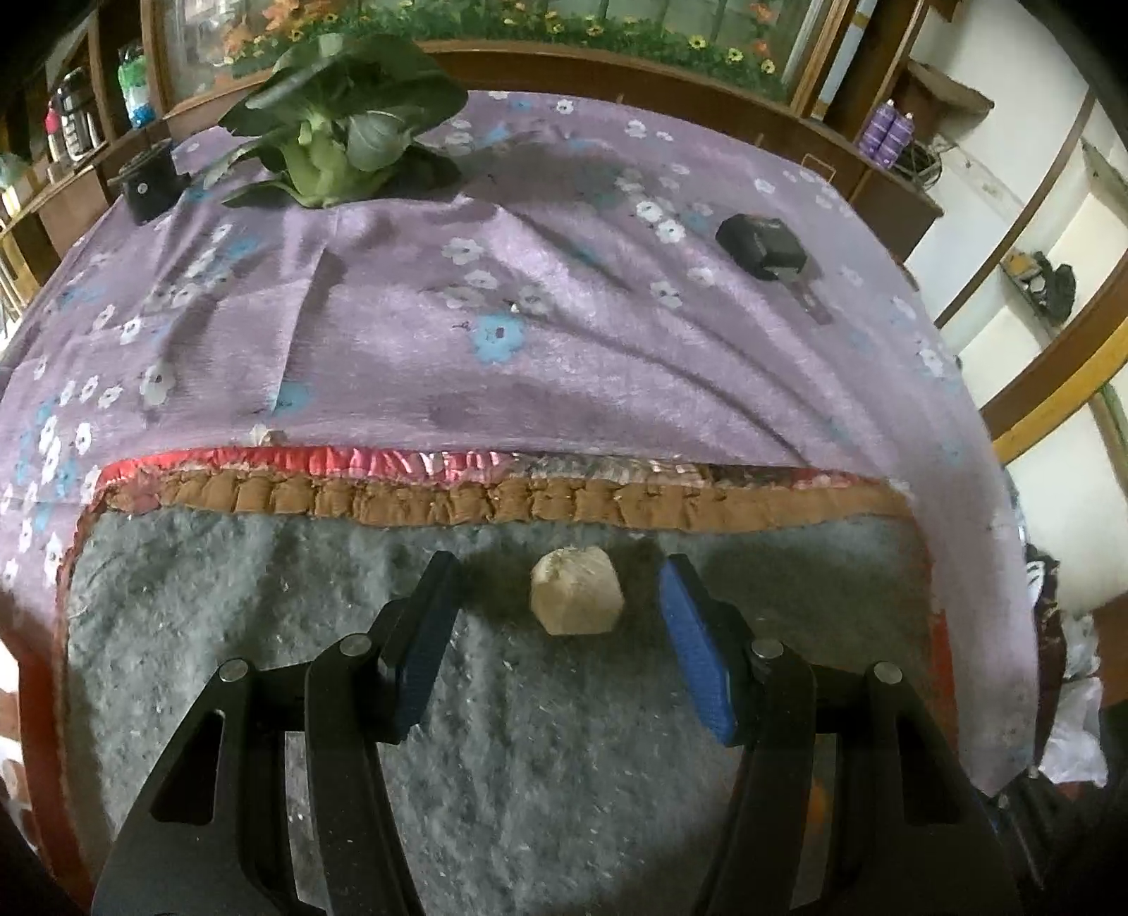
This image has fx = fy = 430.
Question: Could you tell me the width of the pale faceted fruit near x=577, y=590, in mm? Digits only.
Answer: 26

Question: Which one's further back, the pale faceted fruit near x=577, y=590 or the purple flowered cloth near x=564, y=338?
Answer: purple flowered cloth

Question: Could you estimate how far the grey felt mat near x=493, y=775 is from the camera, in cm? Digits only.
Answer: 10.0

